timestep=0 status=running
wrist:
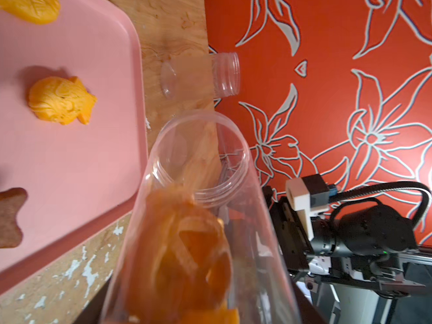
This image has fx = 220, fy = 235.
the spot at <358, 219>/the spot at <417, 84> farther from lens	the spot at <417, 84>
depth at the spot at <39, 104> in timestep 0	6 inches
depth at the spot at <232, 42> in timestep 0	27 inches
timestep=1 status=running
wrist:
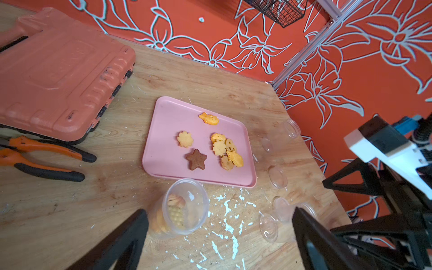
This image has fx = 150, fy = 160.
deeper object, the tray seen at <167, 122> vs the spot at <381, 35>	the spot at <381, 35>
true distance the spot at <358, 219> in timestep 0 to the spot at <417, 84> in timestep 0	19 inches
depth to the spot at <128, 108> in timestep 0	11 inches
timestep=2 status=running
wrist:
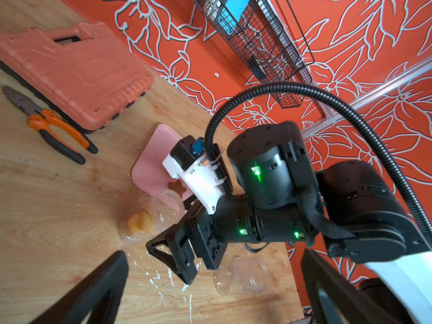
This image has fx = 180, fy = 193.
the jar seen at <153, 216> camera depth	11 inches
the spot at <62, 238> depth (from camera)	11 inches
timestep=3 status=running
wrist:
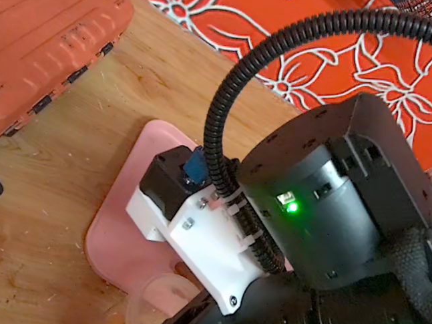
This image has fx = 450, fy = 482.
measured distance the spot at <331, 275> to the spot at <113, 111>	16 inches
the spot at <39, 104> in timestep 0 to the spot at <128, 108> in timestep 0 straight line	5 inches
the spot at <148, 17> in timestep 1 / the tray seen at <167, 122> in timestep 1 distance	13 inches
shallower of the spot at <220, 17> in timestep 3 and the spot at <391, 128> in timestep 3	the spot at <391, 128> in timestep 3
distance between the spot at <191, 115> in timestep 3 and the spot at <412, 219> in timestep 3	19 inches
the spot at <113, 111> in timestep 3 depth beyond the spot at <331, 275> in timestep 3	15 inches
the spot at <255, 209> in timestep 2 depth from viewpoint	8 inches
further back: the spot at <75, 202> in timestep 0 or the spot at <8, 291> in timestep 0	the spot at <75, 202> in timestep 0
